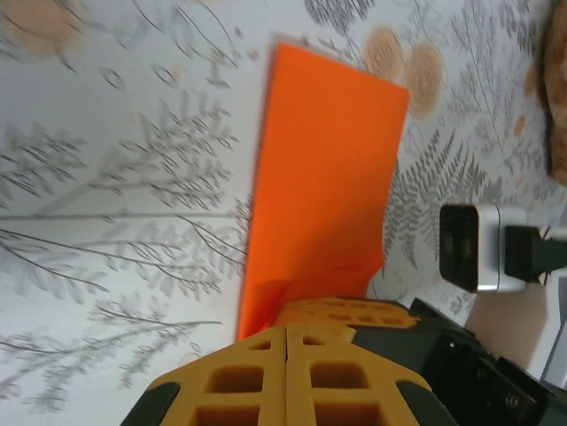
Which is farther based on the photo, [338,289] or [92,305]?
[338,289]

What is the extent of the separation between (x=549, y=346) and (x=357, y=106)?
0.423 ft

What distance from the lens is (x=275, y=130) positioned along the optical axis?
0.14 metres

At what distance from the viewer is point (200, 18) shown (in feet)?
0.36

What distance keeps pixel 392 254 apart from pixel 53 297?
187 millimetres

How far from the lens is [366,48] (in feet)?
0.53

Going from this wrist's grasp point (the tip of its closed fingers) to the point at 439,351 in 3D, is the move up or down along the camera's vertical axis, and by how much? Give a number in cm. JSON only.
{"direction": "down", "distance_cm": 2.3}

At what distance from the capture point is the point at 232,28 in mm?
119

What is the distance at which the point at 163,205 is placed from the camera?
12.0cm

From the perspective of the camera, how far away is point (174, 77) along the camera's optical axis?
11.1 cm

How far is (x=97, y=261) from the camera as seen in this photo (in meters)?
0.11

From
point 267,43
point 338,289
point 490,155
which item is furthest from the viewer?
point 490,155

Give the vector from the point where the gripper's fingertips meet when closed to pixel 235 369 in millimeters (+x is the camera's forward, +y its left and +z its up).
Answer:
(-21, 11, 2)

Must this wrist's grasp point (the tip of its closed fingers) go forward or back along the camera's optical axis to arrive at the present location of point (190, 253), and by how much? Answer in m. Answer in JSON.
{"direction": "forward", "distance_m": 0.038}

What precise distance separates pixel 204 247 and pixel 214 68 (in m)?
0.07

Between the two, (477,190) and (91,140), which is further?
(477,190)

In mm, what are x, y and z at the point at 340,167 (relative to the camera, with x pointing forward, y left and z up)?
(169, -29, 22)

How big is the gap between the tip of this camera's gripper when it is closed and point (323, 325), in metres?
0.06

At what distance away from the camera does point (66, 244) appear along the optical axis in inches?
4.09

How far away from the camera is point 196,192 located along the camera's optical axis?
0.13m

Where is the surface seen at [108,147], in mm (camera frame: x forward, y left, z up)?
(104, 51, 20)

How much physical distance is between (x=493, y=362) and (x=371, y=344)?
0.06m

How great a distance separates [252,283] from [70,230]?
0.08m

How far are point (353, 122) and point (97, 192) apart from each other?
0.12 metres

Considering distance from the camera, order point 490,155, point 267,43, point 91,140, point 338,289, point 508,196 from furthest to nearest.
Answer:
point 508,196
point 490,155
point 338,289
point 267,43
point 91,140

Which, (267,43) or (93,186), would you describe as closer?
(93,186)

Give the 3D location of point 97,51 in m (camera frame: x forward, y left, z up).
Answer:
(0.096, 0.051, 0.045)
